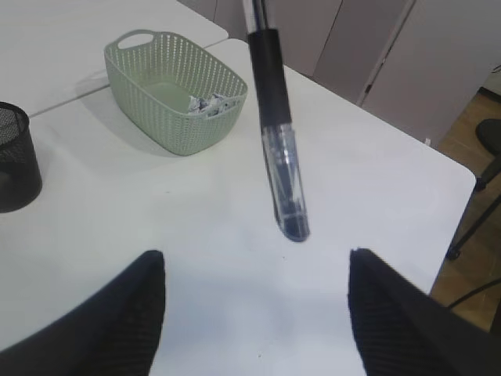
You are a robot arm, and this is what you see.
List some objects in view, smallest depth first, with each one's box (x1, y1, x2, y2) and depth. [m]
- black and clear pen: [243, 0, 310, 242]; 0.121 m
- black mesh pen holder: [0, 102, 42, 213]; 0.451 m
- green plastic basket: [104, 30, 247, 155]; 0.687 m
- gray cabinet: [362, 0, 501, 145]; 1.580 m
- gray cabinet: [314, 0, 414, 104]; 1.792 m
- black office chair: [447, 119, 501, 261]; 2.332 m

